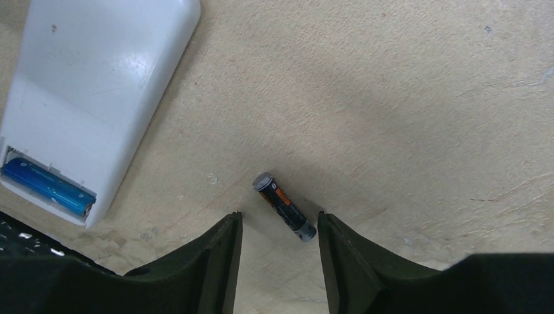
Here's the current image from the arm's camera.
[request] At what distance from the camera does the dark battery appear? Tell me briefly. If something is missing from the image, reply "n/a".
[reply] Depth: 14.5 cm.
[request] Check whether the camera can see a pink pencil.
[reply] Nope
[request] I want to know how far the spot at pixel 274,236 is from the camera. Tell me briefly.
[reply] 16.2 cm from the camera.
